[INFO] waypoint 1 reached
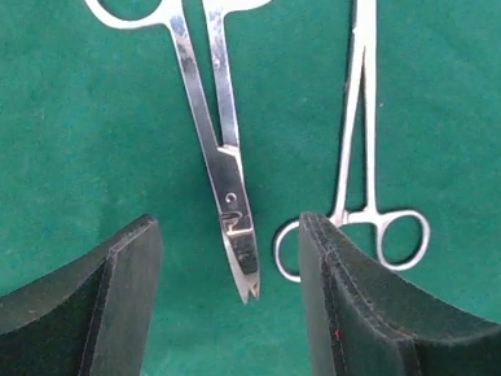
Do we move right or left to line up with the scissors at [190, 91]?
left
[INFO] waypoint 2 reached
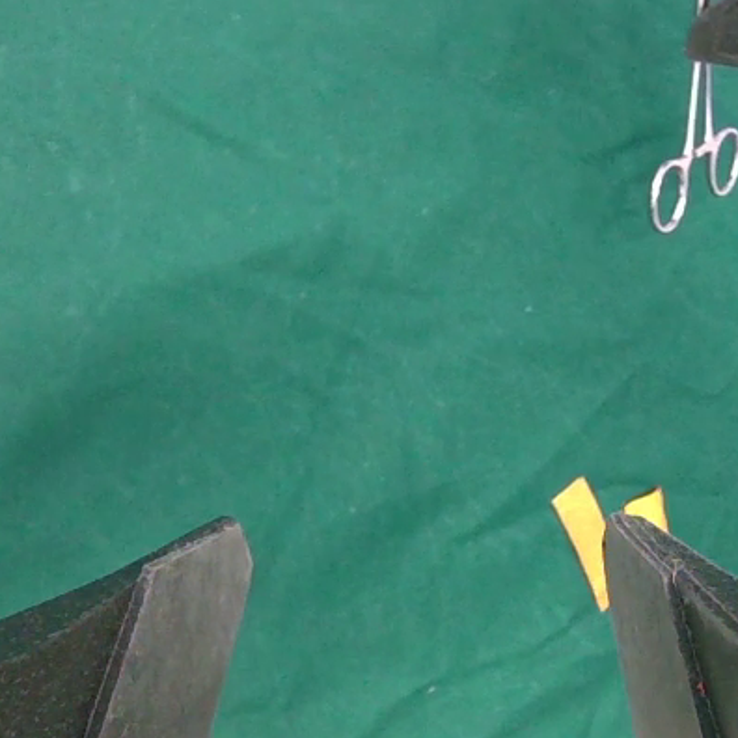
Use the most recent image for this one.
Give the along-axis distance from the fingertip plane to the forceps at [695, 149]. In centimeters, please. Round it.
24
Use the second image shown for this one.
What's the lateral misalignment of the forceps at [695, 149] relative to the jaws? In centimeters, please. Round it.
right 12
